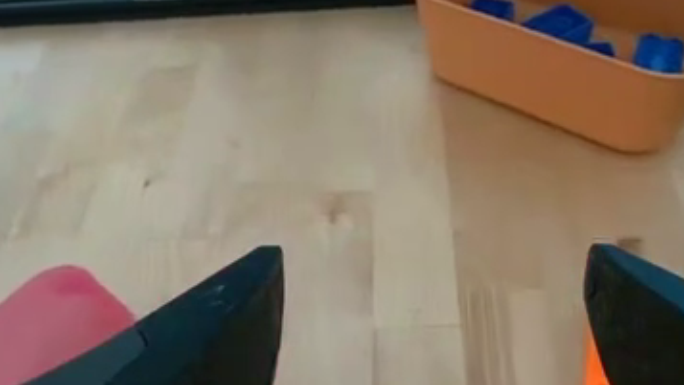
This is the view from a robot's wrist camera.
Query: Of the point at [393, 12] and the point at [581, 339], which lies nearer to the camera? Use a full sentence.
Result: Of the point at [393, 12] and the point at [581, 339], the camera is closer to the point at [581, 339].
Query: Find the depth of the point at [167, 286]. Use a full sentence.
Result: The point at [167, 286] is at a depth of 14.4 inches.
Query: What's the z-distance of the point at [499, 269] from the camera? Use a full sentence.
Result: In this image, the depth of the point at [499, 269] is roughly 13.7 inches.
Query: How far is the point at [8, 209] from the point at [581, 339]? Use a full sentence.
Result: Taking depth into account, the point at [8, 209] and the point at [581, 339] are 14.3 inches apart.
